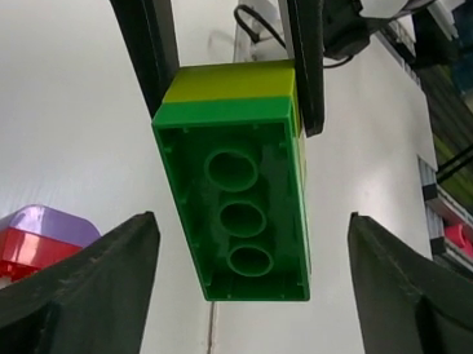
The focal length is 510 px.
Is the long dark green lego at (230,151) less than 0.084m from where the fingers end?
yes
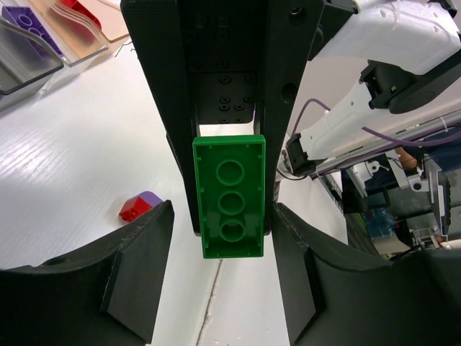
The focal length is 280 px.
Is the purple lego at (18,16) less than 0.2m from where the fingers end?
no
